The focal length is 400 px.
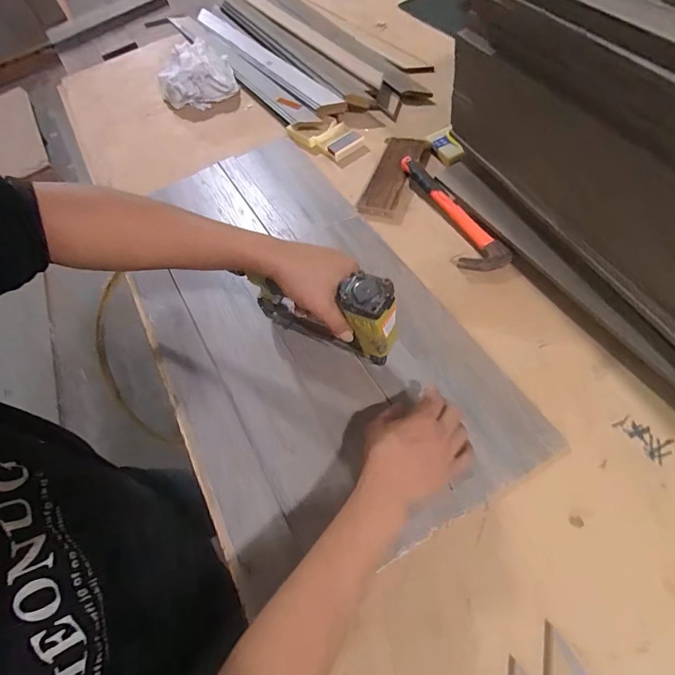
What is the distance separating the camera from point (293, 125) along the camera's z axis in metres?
0.766

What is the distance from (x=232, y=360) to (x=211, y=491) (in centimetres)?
16.5

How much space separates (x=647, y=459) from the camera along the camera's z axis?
42.3 cm

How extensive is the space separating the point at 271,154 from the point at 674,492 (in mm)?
775

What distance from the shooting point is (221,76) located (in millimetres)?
834

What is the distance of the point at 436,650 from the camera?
1.219 ft

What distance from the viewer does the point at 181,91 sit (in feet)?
2.732

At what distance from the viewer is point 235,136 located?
793 mm

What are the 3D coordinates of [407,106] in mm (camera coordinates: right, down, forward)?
(135, -447, 775)

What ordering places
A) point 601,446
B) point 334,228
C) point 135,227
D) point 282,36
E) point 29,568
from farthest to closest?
1. point 282,36
2. point 334,228
3. point 601,446
4. point 135,227
5. point 29,568

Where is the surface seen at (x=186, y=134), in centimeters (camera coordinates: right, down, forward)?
(-31.9, -43.0, 84.6)

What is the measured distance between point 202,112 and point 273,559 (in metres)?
0.859

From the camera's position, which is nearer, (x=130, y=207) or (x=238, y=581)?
(x=130, y=207)

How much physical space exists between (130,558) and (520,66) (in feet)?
2.159

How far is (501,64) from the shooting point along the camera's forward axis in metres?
0.491

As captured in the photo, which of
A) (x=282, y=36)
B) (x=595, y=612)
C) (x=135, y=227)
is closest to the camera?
(x=135, y=227)

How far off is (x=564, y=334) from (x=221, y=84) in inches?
32.33

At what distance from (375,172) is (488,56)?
0.238 m

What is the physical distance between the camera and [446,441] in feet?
1.282

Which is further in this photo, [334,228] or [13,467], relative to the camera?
[334,228]

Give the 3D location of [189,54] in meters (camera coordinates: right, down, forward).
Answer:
(-0.304, -0.580, 0.820)

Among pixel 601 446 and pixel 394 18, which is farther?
pixel 394 18

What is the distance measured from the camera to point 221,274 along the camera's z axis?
59.5cm
